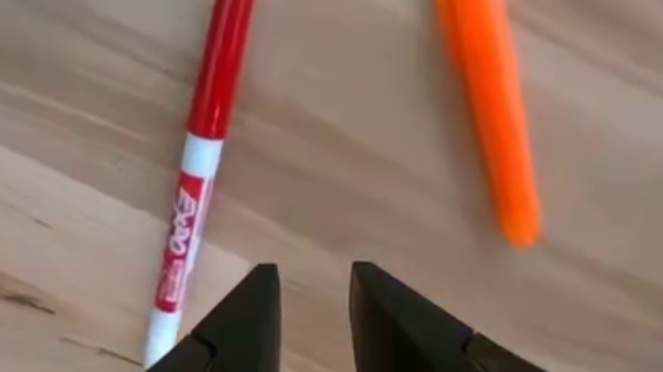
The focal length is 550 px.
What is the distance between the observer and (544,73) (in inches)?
6.38

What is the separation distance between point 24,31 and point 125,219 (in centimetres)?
6.5

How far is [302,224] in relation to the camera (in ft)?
0.572

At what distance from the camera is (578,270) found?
0.182 m

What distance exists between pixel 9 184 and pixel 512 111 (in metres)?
0.158

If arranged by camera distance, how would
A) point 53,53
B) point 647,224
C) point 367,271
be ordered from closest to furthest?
point 367,271 → point 53,53 → point 647,224

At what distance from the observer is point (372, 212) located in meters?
0.174

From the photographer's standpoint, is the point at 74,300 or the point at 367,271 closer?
the point at 367,271

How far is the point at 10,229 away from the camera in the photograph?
0.172m

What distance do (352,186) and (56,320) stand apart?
115mm

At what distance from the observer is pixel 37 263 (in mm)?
177

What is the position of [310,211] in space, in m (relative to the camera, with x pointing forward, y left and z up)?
(0.173, 0.007, -0.008)

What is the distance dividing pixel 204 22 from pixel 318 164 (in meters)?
0.054

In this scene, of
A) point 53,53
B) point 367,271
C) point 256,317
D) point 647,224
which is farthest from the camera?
point 647,224

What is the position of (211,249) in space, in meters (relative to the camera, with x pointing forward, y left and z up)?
(0.177, 0.040, -0.021)

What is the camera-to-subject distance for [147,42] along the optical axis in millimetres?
156

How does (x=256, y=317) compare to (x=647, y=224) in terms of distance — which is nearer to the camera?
(x=256, y=317)

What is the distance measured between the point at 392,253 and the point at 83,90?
0.360 ft

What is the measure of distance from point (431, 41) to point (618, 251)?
89 mm

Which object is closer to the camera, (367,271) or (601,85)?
(367,271)

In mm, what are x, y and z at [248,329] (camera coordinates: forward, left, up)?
(75, 12, -20)

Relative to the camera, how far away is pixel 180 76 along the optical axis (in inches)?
6.25

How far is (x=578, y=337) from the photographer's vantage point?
0.189 metres
